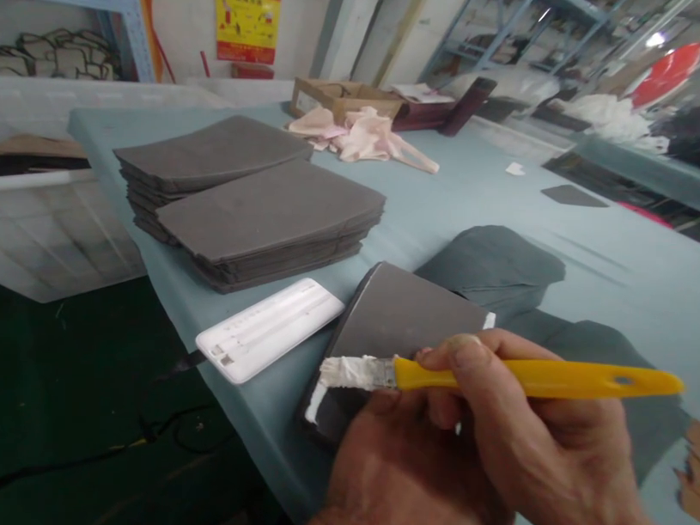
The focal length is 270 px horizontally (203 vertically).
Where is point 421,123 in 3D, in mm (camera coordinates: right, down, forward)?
(218, -589, 926)

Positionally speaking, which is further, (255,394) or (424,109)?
(424,109)

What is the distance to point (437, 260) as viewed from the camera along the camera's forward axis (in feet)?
1.246

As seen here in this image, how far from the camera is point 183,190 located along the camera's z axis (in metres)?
0.240

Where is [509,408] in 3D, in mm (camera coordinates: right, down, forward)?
(67, 84, 132)

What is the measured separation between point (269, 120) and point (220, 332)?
2.820ft

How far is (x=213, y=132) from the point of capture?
306 mm

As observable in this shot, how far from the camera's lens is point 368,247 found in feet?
1.409

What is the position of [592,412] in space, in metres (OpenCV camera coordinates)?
(0.101, 0.085, 0.136)

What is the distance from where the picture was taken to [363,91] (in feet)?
2.830

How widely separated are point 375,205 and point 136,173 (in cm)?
24.3

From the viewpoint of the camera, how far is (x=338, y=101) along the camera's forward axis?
0.675 m

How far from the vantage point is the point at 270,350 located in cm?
23.5

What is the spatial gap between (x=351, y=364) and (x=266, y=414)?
0.357ft

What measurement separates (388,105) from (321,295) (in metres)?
0.800

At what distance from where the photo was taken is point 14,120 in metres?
0.733

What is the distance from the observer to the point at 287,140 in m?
0.359

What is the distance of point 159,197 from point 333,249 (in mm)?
205

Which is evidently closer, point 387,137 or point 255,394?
point 255,394

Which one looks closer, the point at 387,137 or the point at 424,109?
the point at 387,137

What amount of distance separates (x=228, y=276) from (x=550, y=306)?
470 mm
